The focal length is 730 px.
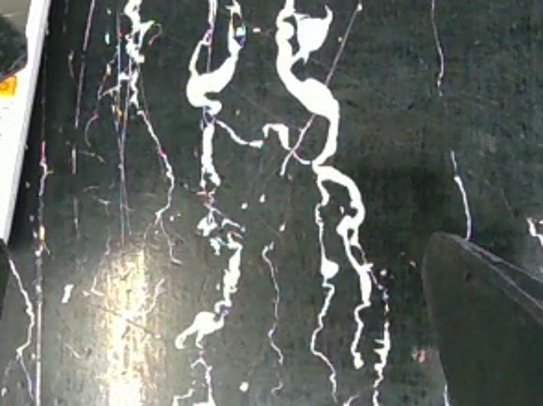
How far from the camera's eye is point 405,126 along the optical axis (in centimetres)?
29.4

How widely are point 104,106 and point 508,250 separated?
0.585 feet

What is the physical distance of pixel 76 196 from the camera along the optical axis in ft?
1.033

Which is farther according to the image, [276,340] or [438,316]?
[276,340]

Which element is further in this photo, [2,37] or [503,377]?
[2,37]

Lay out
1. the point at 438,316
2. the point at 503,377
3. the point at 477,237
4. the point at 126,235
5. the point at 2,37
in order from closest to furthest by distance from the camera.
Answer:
1. the point at 503,377
2. the point at 438,316
3. the point at 2,37
4. the point at 477,237
5. the point at 126,235

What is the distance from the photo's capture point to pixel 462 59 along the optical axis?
292mm

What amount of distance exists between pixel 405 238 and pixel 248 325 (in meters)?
0.073

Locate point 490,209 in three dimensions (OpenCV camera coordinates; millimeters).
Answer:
(85, 2, 289)

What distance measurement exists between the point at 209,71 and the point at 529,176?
0.136m

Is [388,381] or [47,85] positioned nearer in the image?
[388,381]

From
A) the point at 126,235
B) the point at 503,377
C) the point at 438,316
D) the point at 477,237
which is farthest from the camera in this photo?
the point at 126,235

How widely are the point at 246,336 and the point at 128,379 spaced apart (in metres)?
0.055

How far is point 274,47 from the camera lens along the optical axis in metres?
0.303

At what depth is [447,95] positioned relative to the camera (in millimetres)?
292

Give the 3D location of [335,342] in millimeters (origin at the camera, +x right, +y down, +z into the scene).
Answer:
(25, 56, 296)

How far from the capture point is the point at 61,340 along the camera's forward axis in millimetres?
314

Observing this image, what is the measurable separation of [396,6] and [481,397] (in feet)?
0.682

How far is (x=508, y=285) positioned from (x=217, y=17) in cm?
22.1

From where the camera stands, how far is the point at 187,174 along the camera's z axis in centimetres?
30.7

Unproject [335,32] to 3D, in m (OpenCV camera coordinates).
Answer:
(0.026, -0.071, 0.300)

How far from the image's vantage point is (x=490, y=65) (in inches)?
11.42

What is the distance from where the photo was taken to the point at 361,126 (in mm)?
297
